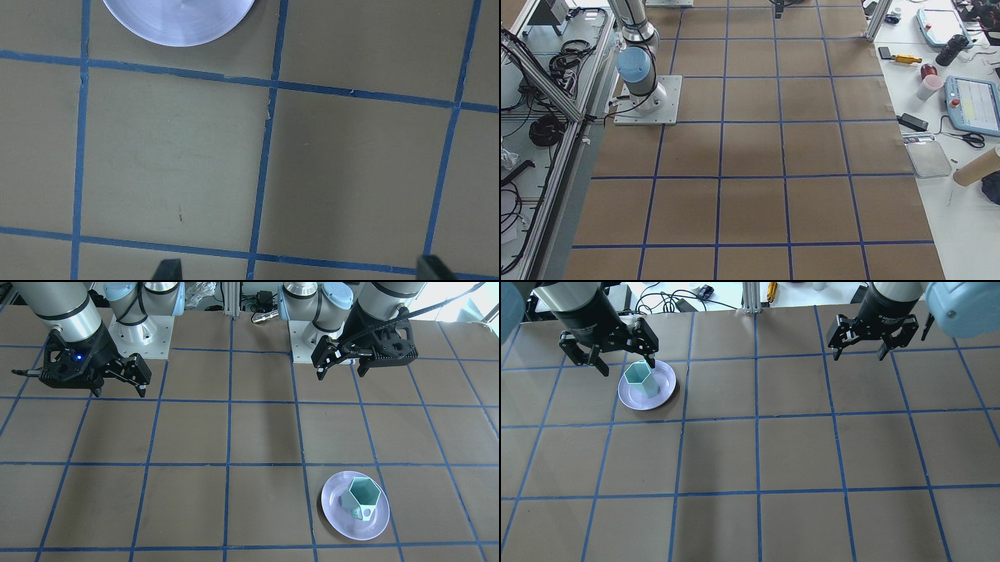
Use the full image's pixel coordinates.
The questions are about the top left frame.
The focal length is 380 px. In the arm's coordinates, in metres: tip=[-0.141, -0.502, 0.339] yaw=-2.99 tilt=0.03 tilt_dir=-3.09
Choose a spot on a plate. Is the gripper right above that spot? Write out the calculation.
Plate: at (223, 8)
Spot straight below the gripper: (270, 142)
Offset right in the picture ~ -0.055 m
Offset up in the picture ~ 0.169 m
Picture right, in the arm's axes = (cos(yaw), sin(yaw)) = (cos(-2.99), sin(-2.99)) = (-0.989, -0.151)
Picture up, in the arm's axes = (-sin(yaw), cos(yaw)) = (0.151, -0.989)
Move = offset right * picture right + offset up * picture up = -0.055 * (-0.989, -0.151) + 0.169 * (0.151, -0.989) = (0.080, -0.159) m
New position = tip + move = (-0.141, -0.502) + (0.080, -0.159) = (-0.061, -0.661) m
Length of the move = sqrt(0.080**2 + (-0.159)**2) = 0.178 m
Lined up (within 0.02 m)? 0.178 >= 0.02, so no
